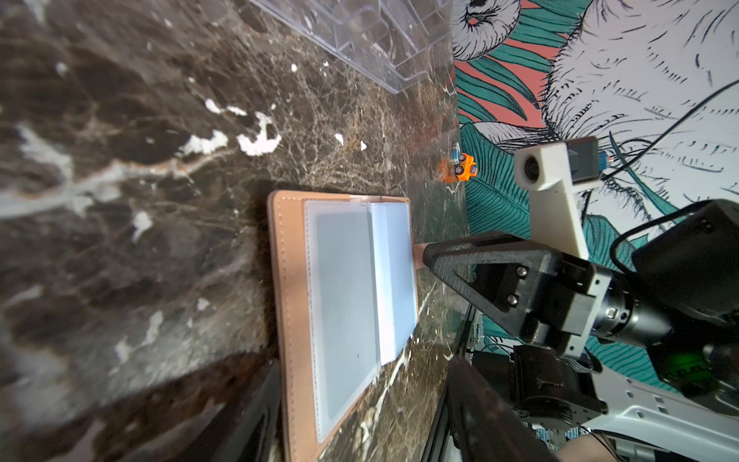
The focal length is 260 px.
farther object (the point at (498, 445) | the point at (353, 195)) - The point at (353, 195)
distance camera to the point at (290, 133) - 11.4 centimeters
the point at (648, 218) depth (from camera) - 50.4 centimeters
